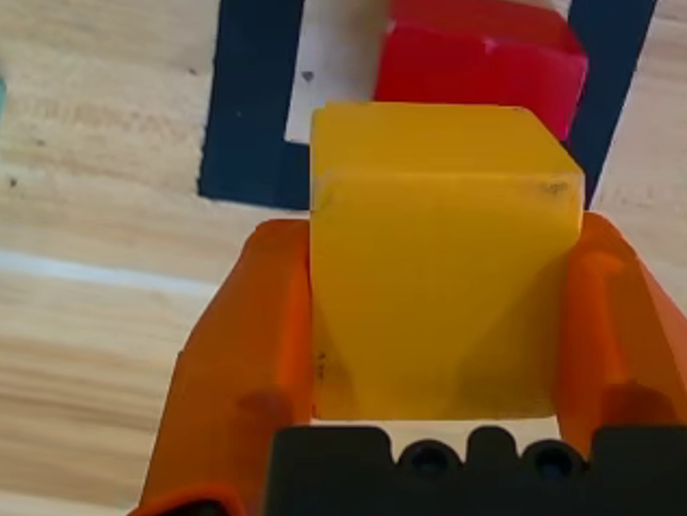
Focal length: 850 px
1. The yellow cube near [438, 241] — depth?
12.4 centimetres
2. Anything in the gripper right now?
Yes, a yellow block.
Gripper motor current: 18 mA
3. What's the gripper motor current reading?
18 mA
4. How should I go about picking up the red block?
Open the jaws, line them up with two opposite flat sides, and close gently.
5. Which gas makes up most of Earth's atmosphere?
Nitrogen
6. Camera distance of the red cube near [480, 57]?
16.1 centimetres
7. Figure out the depth difference between the spot at [100, 87] and the closer spot at [365, 380]
7.8 centimetres
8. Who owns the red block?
Can't tell from the photo.
